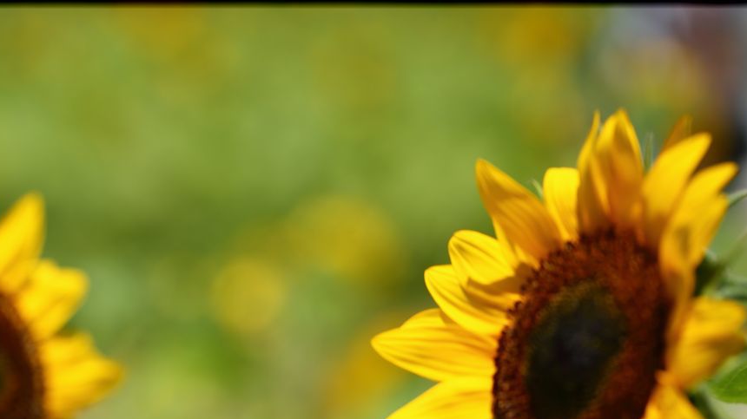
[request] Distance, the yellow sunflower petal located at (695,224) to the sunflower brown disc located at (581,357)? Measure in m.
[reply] Roughly 0.057 m
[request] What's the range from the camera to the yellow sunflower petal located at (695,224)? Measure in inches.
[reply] Roughly 19.1 in
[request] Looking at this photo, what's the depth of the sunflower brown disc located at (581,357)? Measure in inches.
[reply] Roughly 20.8 in
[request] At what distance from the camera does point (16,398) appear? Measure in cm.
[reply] Roughly 70.1 cm
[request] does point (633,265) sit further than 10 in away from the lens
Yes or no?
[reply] Yes
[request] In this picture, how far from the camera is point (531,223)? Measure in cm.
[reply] Roughly 53.8 cm
